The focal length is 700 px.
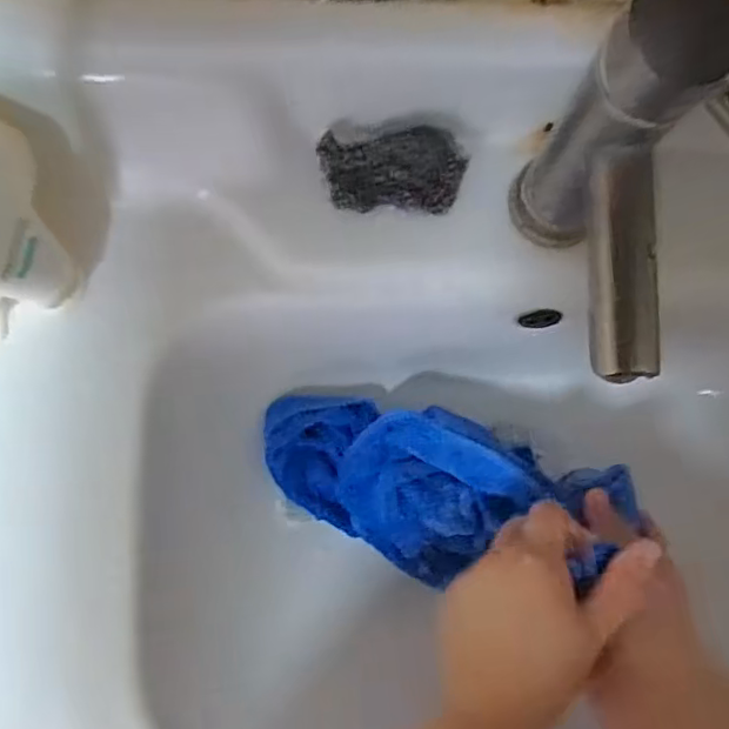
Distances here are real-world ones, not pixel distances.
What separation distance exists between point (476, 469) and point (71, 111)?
307 mm

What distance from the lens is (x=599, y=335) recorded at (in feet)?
0.996

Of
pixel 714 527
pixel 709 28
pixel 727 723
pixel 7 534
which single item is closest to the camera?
pixel 709 28

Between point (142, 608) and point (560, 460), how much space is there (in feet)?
1.084

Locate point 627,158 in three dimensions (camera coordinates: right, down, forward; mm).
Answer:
(113, -88, 305)

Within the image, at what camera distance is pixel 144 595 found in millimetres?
402

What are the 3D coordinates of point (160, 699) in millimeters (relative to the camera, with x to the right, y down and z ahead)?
(-117, 192, 395)

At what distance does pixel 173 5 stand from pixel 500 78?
170 mm

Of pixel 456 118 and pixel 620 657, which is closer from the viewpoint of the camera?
pixel 620 657

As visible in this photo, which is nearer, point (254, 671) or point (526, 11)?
point (526, 11)

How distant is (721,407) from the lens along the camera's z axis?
1.570 ft

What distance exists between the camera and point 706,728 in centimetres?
30.4

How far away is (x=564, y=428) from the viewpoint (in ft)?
1.812

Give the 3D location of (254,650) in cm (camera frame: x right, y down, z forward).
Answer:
(-6.9, 18.0, 43.1)

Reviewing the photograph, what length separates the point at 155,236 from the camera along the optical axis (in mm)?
413

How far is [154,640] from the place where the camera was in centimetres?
39.9

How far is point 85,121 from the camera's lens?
0.389m

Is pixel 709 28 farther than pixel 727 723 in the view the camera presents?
No

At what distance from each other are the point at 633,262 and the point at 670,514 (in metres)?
0.273

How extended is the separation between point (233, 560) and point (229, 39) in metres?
0.293

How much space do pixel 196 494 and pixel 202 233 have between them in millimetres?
155

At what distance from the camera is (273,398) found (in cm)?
46.7

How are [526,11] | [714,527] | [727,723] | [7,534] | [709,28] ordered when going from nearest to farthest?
[709,28], [727,723], [526,11], [7,534], [714,527]
